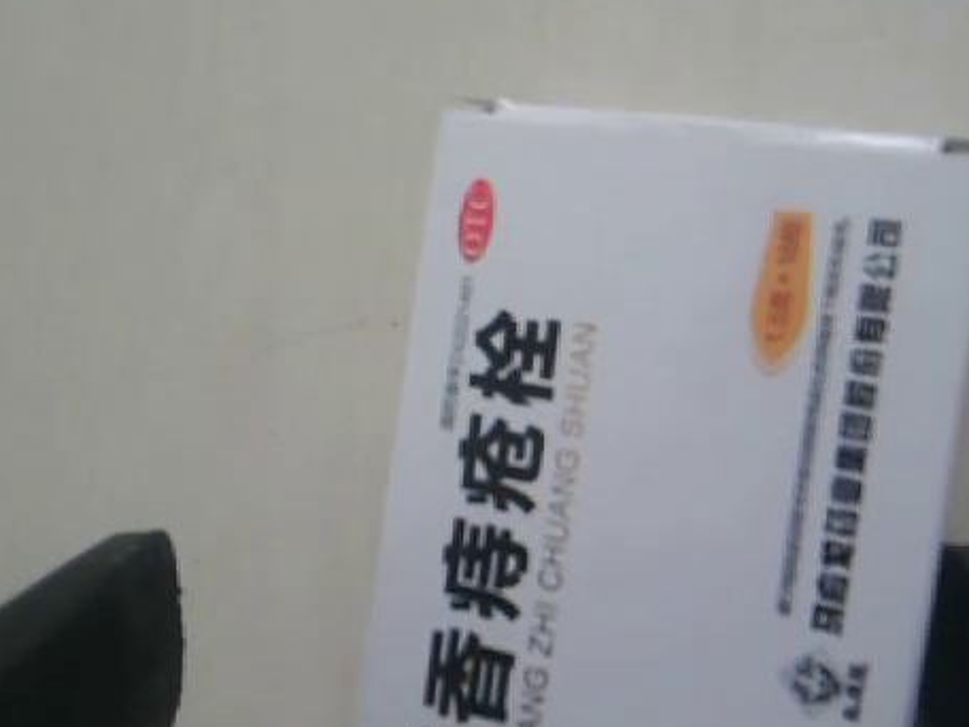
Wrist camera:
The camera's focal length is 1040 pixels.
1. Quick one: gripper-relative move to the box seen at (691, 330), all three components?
1.3 cm to the right, 3.4 cm up, 0.1 cm forward
